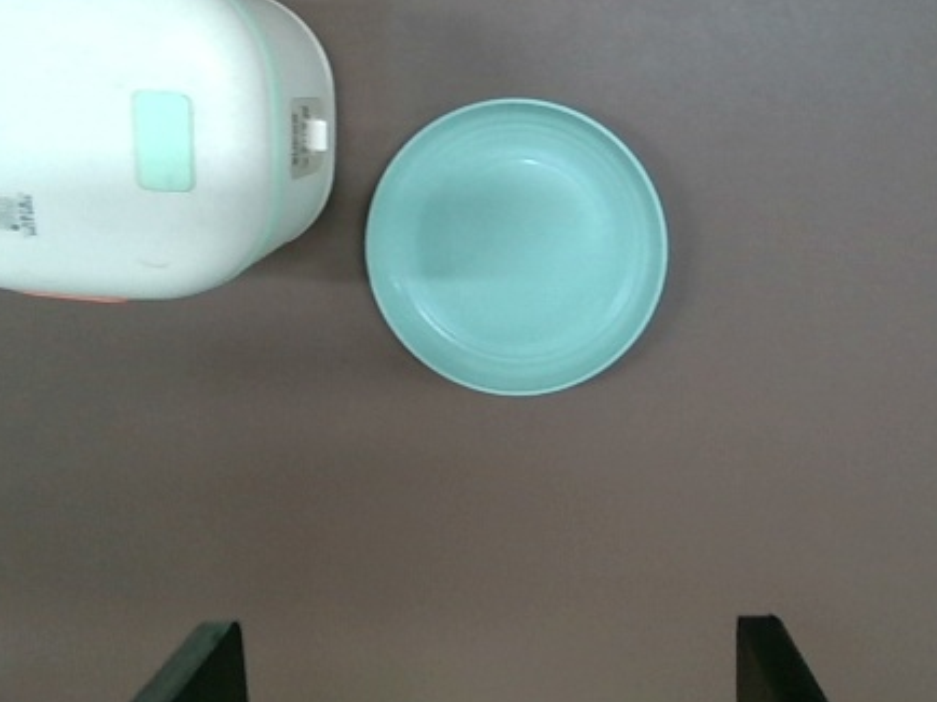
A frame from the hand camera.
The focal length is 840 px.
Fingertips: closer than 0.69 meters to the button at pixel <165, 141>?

Yep

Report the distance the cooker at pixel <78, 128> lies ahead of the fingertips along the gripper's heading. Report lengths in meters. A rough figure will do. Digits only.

0.23

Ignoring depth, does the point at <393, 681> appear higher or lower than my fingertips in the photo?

Lower

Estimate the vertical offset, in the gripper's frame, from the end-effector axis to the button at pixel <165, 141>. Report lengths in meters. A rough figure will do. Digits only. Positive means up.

0.11

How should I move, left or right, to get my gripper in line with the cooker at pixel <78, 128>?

left

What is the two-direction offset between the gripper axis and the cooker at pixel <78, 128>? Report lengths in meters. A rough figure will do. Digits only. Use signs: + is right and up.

[-0.21, 0.11]

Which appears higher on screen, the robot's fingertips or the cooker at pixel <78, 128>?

The cooker at pixel <78, 128>

